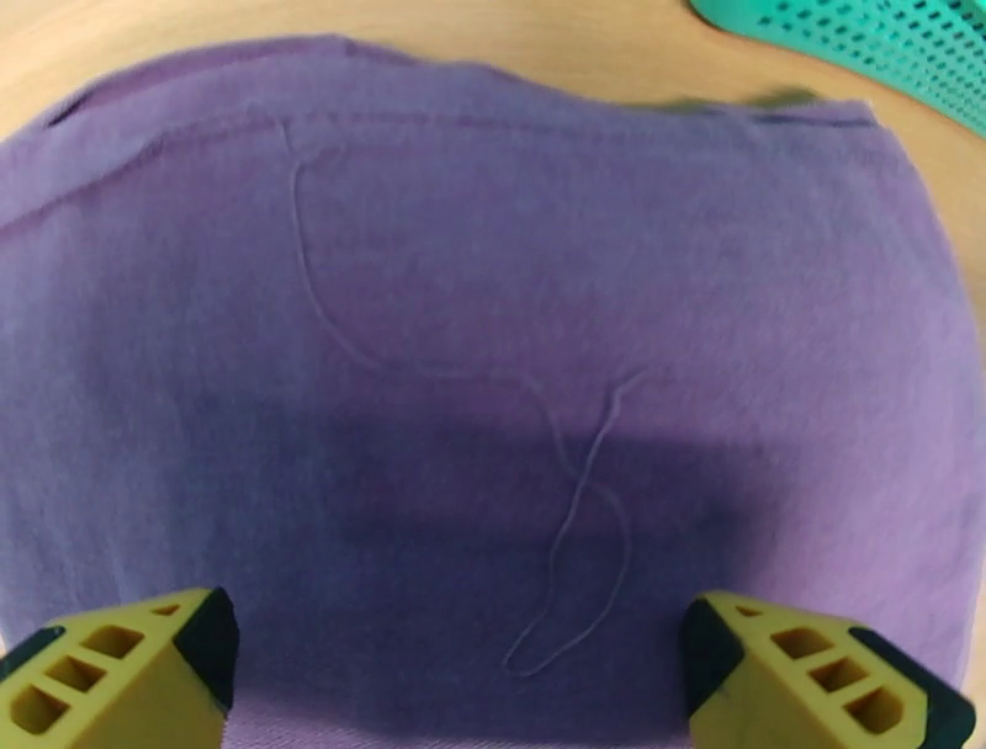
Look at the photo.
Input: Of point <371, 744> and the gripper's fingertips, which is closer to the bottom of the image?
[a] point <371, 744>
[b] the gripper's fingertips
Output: a
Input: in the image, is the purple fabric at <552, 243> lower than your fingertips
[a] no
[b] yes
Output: a
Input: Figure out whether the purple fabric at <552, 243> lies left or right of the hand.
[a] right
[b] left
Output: a
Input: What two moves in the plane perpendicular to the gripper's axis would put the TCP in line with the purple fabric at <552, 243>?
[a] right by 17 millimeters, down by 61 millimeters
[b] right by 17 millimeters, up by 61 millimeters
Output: b
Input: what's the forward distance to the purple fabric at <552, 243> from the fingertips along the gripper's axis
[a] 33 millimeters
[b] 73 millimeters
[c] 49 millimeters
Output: c
